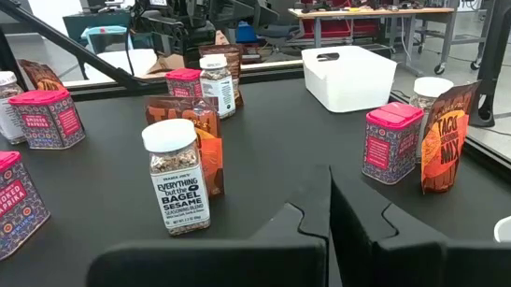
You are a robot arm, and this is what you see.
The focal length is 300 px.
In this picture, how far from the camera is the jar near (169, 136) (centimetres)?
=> Approximately 26.5 cm
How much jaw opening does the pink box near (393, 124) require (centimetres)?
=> Approximately 6.3 cm
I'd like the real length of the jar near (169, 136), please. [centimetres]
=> Approximately 11.0 cm
